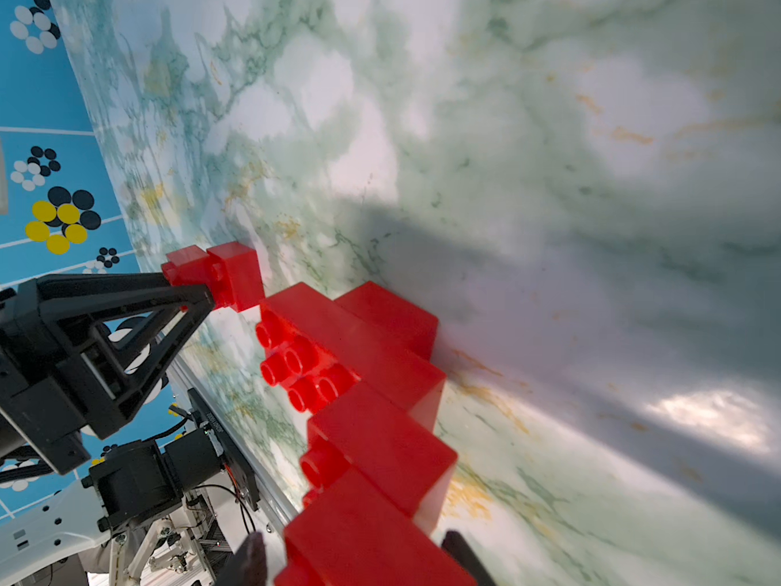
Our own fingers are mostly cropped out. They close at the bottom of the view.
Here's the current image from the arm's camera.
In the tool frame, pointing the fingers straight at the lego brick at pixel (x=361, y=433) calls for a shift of 0.4 cm to the right and 2.8 cm up.
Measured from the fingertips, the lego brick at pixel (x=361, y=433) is 3.0 cm away.
